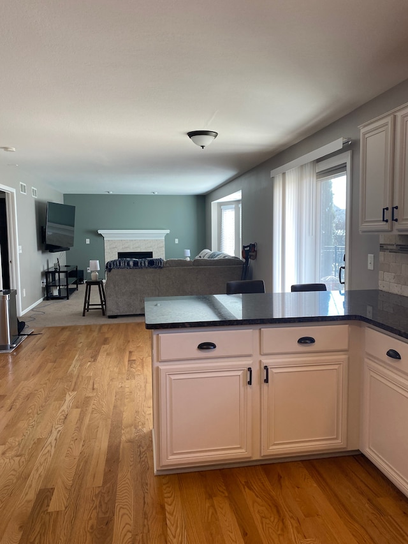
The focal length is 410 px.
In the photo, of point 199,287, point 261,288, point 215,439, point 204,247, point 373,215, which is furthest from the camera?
point 204,247

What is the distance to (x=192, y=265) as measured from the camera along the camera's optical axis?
6.68 metres

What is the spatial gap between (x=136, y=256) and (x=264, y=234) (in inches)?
228

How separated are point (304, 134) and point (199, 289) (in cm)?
308

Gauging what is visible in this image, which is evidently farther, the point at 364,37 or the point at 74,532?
the point at 364,37

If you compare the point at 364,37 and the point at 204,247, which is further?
the point at 204,247

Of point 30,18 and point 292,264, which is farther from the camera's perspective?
point 292,264

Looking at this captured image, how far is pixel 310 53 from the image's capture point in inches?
98.8

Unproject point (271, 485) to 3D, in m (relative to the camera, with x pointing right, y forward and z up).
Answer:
(0.35, 2.14, -1.11)

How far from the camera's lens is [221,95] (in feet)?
10.6

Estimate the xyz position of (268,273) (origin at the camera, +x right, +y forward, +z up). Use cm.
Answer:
(95, 610, -3)

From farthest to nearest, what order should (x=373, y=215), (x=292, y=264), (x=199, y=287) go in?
(x=199, y=287), (x=292, y=264), (x=373, y=215)

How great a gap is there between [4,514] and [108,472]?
53 centimetres

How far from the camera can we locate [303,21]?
6.98 feet

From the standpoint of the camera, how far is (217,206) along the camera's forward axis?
34.4ft

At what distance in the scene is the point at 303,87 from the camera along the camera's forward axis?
3061mm

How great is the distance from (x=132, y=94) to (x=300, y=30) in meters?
1.44

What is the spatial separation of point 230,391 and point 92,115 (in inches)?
110

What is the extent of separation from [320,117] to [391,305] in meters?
2.10

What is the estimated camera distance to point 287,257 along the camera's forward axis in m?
5.45

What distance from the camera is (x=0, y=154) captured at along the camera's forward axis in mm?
5445

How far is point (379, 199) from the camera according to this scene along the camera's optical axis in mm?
2658

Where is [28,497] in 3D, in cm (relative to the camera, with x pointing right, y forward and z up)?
(-89, 207, -114)
